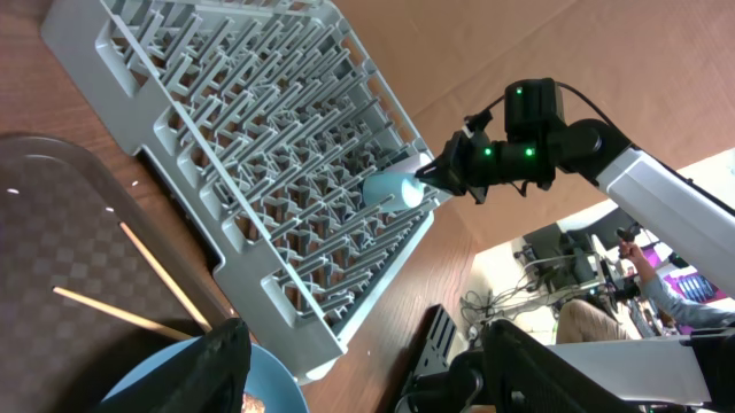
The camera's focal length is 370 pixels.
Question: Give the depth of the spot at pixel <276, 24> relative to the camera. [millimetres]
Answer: 567

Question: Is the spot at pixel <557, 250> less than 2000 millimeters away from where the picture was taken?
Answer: no

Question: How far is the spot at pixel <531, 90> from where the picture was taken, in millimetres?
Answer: 465

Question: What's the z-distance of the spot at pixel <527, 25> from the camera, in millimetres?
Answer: 769

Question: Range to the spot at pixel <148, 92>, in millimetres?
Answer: 353

